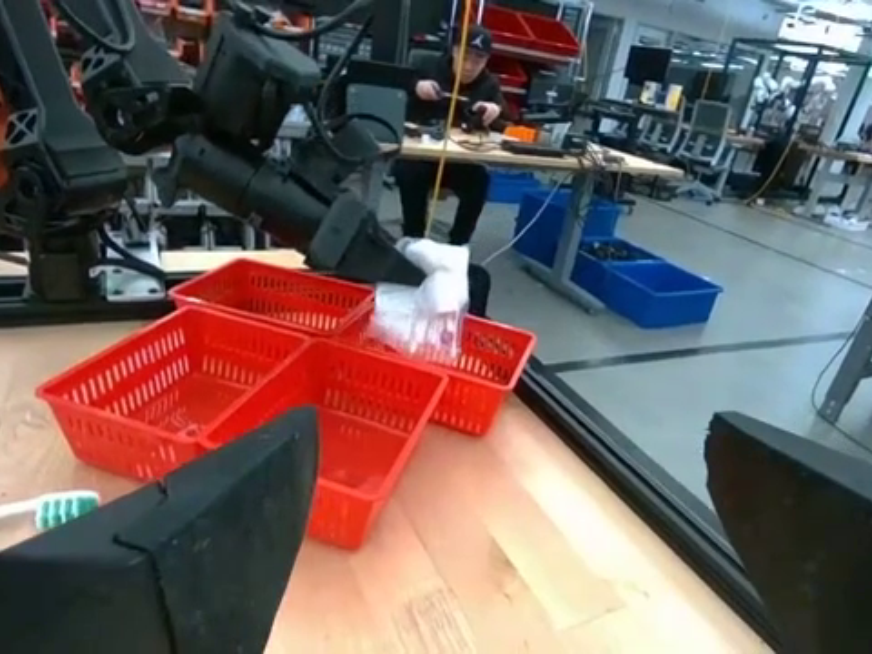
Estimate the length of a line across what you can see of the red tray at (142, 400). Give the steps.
Actual span ≈ 16.0 cm
Edges: (72, 447), (278, 329)
Apparent span = sqrt((278 - 72)^2 + (447 - 329)^2) = 237 px
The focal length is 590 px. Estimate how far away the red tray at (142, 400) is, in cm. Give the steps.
Depth = focal length * actual span / apparent span = 590 * 16.0 / 237 = 39.8 cm
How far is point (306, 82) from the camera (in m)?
0.402
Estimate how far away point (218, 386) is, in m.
0.479
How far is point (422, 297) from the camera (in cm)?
48.6
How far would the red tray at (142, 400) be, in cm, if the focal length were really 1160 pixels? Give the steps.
Depth = focal length * actual span / apparent span = 1160 * 16.0 / 237 = 78.3 cm
